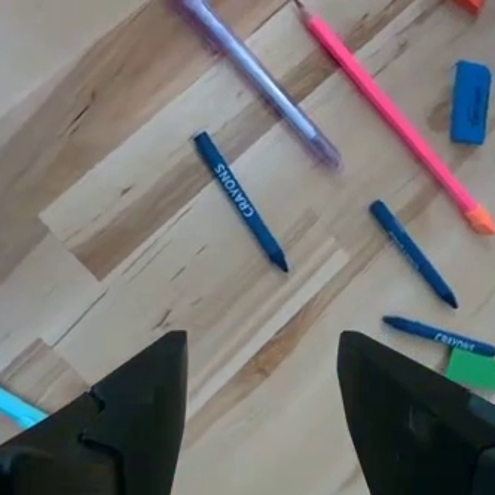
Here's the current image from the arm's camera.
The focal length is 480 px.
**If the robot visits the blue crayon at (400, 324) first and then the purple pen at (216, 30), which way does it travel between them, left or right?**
left

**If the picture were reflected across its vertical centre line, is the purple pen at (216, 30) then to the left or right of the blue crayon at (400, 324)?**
right

